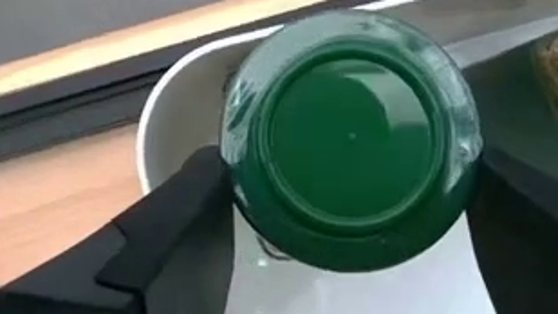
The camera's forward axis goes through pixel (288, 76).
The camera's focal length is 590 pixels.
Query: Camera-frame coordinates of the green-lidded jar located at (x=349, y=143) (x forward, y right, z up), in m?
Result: [0.094, 0.010, -0.011]
